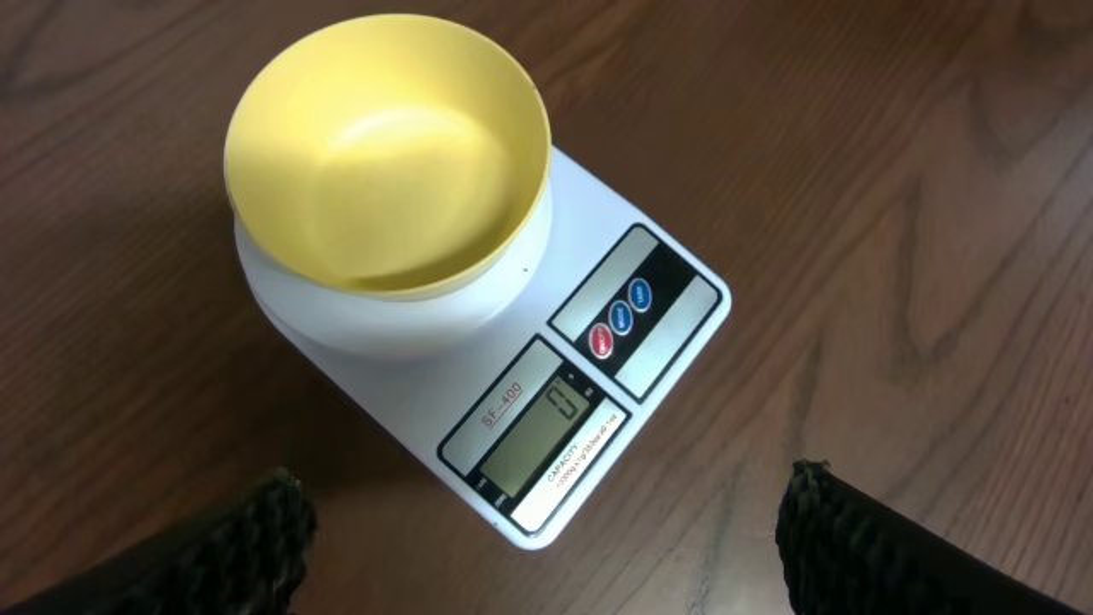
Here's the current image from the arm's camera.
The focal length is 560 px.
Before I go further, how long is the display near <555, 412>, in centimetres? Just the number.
5.2
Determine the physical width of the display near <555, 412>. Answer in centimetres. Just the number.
1.8
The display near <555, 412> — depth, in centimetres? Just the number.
24.1
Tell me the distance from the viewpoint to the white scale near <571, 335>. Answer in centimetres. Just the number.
25.0
